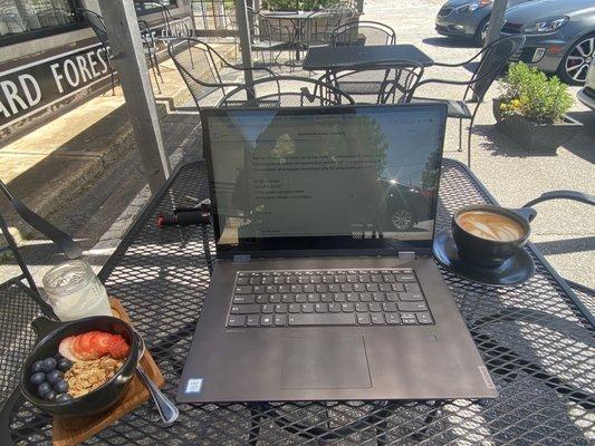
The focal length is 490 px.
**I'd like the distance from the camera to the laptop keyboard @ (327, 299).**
Along the camera's viewing axis, the laptop keyboard @ (327, 299) is 0.70 m out.

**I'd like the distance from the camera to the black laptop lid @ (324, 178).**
Along the camera's viewing axis, the black laptop lid @ (324, 178) is 0.74 m out.

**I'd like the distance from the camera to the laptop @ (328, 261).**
Along the camera's viewing axis, the laptop @ (328, 261) is 0.76 m out.

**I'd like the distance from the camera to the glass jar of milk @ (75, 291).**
Along the camera's viewing axis, the glass jar of milk @ (75, 291) is 0.62 m out.

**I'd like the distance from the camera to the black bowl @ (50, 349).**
Along the camera's viewing axis, the black bowl @ (50, 349) is 0.57 m out.

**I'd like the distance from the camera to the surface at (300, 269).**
Along the camera's viewing axis, the surface at (300, 269) is 0.75 m out.

